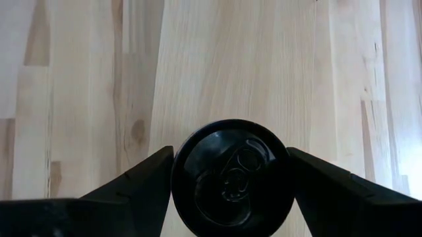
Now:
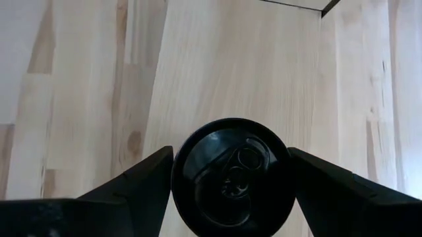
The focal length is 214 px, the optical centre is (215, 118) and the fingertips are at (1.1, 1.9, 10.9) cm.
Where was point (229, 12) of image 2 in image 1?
out of view
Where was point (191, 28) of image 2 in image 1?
[190, 16]
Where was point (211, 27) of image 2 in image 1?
[210, 15]
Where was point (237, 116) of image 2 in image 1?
[237, 113]
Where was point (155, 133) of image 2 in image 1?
[159, 127]
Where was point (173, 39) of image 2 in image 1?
[173, 27]
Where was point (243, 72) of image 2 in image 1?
[243, 61]
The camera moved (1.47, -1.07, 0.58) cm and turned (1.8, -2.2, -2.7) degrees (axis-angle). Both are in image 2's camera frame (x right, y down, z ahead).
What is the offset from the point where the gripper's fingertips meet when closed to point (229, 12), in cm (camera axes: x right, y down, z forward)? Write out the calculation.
Same point in image 1: out of view, so can't triangulate
Depth ≈ 27.0 cm
Right of the camera ≈ 1.9 cm
Down from the camera ≈ -13.5 cm
From the fingertips = (right, down, depth) - fingertips = (1.9, -13.5, 27.0) - (1.1, 1.9, 10.9) = (0.8, -15.4, 16.1) cm
Would the fingertips close on that exact spot? no
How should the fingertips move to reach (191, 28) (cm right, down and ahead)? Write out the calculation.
Same point in image 1: (190, 16)
Lens distortion: small
Without the rotation = (190, 16) rotated by (-1.8, 2.2, 2.7) degrees = (203, 24)
Shift in x = 203 - 191 = 12 px
Pixels from centre = 203 - 215 = -12 px
Depth = (focal length × move right - pixels from centre × move ahead) / shift = (214 × 1.47 - (-12) × 0.58) / 12 = (314.58 - (-6.96)) / 12 = 321.54 / 12 = 26.8 cm
Right of the camera = (x - centre x) × depth / focal length = (191 - 215) × 26.8 / 214 = -3.0 cm
Down from the camera = (y - centre y) × depth / focal length = (28 - 118) × 26.8 / 214 = -11.3 cm
From the fingertips = (right, down, depth) - fingertips = (-3.0, -11.3, 26.8) - (1.1, 1.9, 10.9) = (-4.1, -13.2, 15.9) cm
Would the fingertips close on that exact spot? no
